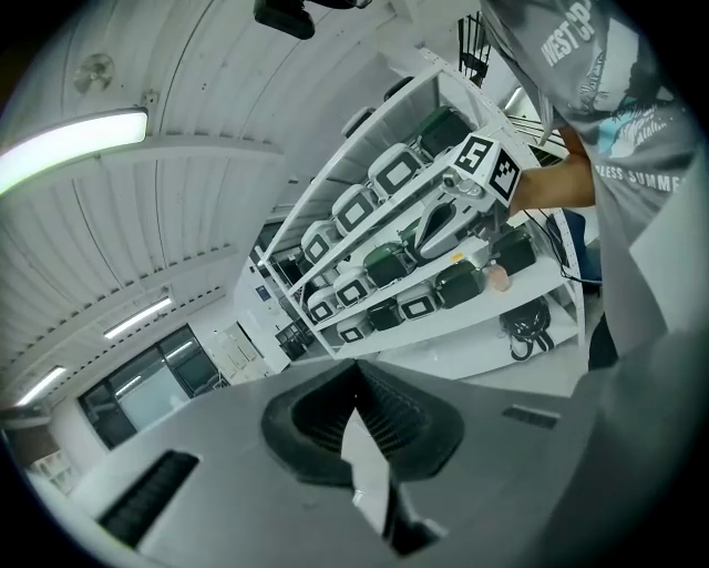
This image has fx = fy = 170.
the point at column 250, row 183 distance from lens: 1.74 m
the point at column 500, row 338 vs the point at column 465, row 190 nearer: the point at column 465, row 190
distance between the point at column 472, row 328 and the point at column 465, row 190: 1.52 m
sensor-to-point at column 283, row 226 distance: 1.23 m
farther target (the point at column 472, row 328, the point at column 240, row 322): the point at column 240, row 322
